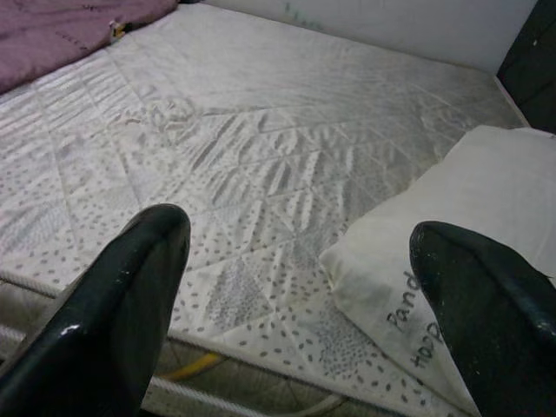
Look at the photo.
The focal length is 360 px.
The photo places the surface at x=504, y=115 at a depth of 41in.
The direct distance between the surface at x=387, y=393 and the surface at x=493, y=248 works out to 15in.
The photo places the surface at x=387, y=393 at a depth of 15in.
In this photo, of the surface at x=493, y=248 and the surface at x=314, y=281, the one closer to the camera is the surface at x=493, y=248.
